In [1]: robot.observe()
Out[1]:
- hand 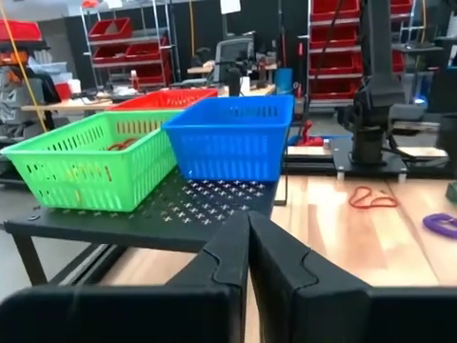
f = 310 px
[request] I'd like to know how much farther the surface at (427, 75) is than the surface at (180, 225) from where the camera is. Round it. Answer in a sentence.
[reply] Depth difference is 10 ft.
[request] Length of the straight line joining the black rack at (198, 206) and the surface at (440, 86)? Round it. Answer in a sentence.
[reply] The distance is about 13 ft.
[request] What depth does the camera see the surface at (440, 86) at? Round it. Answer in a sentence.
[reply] The surface at (440, 86) sits about 11 ft away.
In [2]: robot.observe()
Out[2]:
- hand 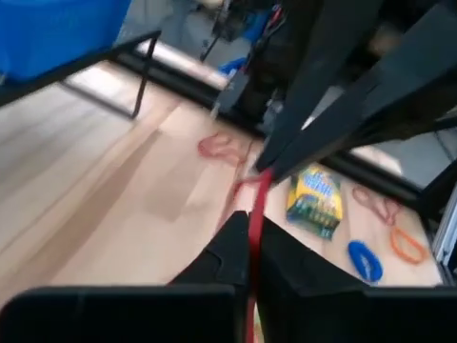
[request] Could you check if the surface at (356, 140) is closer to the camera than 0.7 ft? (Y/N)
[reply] Y.
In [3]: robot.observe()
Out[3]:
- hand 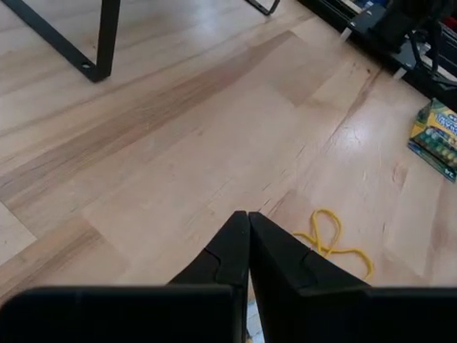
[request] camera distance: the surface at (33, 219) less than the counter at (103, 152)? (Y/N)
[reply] Y.
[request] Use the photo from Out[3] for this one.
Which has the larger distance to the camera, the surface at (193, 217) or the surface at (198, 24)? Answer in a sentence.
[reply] It would be the surface at (198, 24).
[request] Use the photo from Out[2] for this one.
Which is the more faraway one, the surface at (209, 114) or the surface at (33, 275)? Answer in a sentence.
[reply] The surface at (209, 114) lies farther out.
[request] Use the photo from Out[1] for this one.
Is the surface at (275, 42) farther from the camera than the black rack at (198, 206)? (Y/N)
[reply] Y.
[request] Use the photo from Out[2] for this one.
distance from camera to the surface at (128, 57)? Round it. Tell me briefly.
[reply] 2 ft.
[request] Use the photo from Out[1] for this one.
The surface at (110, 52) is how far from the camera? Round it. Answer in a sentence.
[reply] I'd estimate 15 ft.
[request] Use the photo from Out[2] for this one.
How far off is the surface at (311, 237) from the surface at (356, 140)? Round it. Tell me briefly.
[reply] Approximately 1 ft.
